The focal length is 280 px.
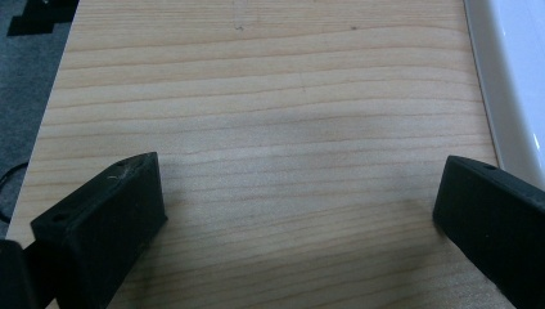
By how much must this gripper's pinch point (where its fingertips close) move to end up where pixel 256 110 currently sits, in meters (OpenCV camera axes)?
(-0.017, -0.024, 0.000)

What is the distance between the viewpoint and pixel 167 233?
0.092 meters

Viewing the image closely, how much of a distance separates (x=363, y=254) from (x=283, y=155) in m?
0.043

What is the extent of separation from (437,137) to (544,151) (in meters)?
0.033

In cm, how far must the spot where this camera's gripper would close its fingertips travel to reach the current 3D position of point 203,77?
5.6

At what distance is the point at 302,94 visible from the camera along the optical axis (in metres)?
0.116

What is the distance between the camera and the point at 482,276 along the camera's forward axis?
0.287ft

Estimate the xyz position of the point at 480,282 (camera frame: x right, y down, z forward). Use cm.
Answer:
(6.6, 4.0, 8.7)

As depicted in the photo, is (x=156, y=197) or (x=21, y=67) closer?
(x=156, y=197)

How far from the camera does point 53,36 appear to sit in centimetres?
95.7

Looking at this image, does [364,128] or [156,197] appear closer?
[156,197]

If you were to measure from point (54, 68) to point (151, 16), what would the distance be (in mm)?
1024

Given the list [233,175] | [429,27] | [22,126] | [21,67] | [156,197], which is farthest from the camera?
[21,67]

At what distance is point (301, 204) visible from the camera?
9.7 centimetres

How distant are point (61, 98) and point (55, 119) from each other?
1.0cm

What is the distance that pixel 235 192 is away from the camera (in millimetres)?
98

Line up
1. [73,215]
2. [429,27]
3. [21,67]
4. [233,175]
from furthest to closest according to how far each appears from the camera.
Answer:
[21,67]
[429,27]
[233,175]
[73,215]

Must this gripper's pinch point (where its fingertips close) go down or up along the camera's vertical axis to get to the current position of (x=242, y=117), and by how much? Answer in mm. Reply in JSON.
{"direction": "up", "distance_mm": 21}

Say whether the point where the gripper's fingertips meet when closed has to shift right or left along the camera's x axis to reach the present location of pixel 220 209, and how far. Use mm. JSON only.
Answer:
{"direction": "left", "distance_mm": 28}

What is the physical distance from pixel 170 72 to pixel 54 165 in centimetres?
5.7

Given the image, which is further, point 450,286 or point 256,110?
point 256,110

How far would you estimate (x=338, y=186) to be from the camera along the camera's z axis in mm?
100

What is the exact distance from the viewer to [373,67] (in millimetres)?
123

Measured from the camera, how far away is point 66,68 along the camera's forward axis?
12.1 centimetres

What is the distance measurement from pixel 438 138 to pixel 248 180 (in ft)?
0.248

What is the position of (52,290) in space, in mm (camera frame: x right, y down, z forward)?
(-45, 28, 56)

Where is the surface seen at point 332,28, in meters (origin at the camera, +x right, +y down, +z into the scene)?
(0.029, -0.060, 0.132)
